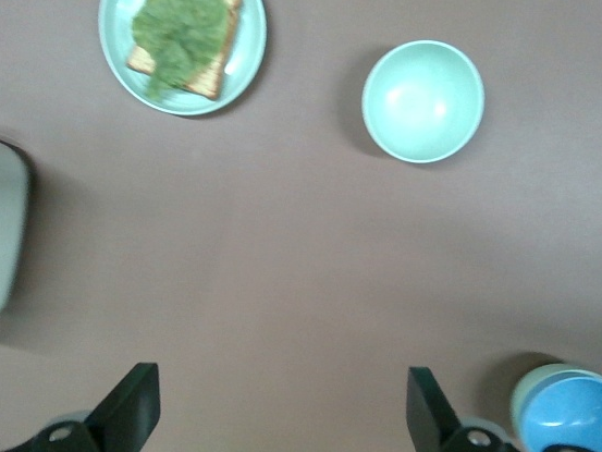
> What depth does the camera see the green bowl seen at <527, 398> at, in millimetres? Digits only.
539
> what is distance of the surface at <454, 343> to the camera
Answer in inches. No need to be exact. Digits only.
23
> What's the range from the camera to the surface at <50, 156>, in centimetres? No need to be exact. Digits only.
57
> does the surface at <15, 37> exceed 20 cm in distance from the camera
yes
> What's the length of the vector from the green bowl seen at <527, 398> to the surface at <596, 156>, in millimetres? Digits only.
325
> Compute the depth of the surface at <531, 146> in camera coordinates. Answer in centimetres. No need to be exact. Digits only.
53
